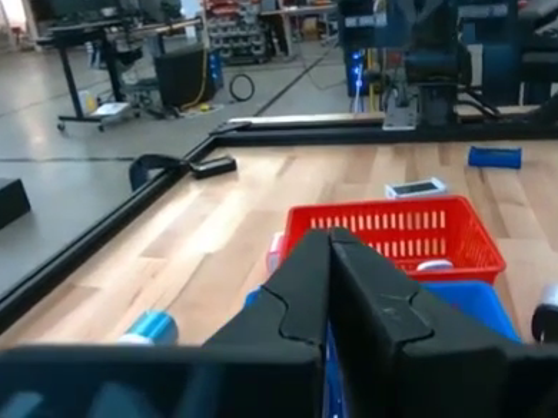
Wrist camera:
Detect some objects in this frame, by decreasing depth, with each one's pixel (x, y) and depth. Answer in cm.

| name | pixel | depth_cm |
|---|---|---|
| black box | [183, 76] | 422.4 |
| blue cylindrical object | [500, 158] | 57.6 |
| white rectangular device | [432, 186] | 52.1 |
| red plastic basket | [408, 232] | 40.8 |

